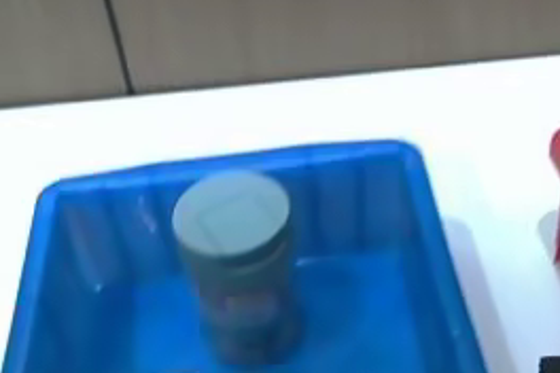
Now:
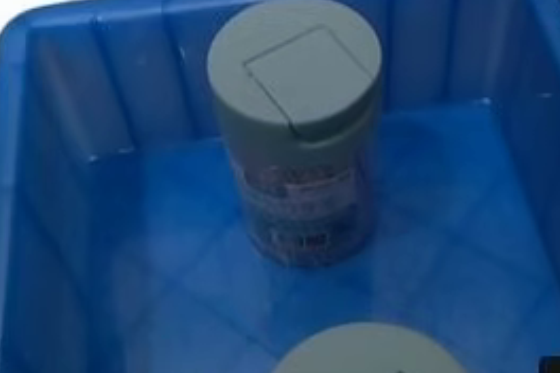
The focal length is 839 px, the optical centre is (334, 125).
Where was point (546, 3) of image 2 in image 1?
[415, 177]
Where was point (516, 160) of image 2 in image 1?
[410, 294]
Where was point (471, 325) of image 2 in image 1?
out of view
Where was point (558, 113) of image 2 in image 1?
[421, 255]
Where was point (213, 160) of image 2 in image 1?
[186, 291]
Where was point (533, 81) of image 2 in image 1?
[412, 233]
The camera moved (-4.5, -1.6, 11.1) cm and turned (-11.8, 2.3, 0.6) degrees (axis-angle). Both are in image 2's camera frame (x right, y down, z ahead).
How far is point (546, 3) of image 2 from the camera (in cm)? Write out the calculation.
Match in image 1: (415, 177)
Lens distortion: small
With the camera's turn undone = (415, 177) rotated by (11.8, -2.3, -0.6) degrees = (381, 3)
Disparity in x = 381 - 546 = -165 px
Pixels from centre = 381 - 334 = 47 px
Depth = (focal length * move right - pixels from centre * move ahead) / disparity = (839 * (-4.5) - 47 * 11.1) / (-165) = (-3775.5 - 521.7) / (-165) = -4297.2 / (-165) = 26.0 cm
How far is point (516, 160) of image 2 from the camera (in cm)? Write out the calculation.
Match in image 1: (410, 294)
Lens distortion: small
With the camera's turn undone = (410, 294) rotated by (11.8, -2.3, -0.6) degrees = (376, 118)
Disparity in x = 376 - 516 = -140 px
Pixels from centre = 376 - 334 = 42 px
Depth = (focal length * move right - pixels from centre * move ahead) / disparity = (839 * (-4.5) - 42 * 11.1) / (-140) = (-3775.5 - 466.2) / (-140) = -4241.7 / (-140) = 30.3 cm
